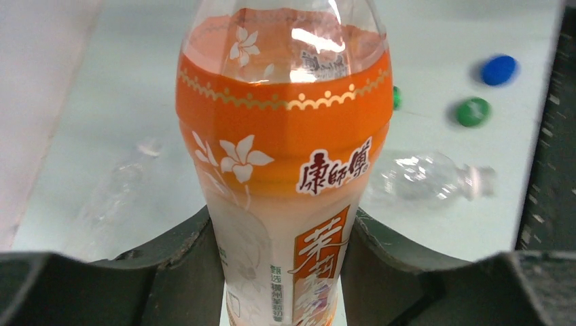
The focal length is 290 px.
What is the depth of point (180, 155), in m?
0.421
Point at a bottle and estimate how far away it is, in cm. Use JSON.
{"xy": [284, 78], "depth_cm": 6.1}
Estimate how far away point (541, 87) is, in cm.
28.9
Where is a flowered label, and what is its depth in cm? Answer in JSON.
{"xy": [325, 173], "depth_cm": 6.8}
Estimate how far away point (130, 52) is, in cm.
50.2
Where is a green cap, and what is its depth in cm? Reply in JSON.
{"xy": [473, 112], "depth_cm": 29.4}
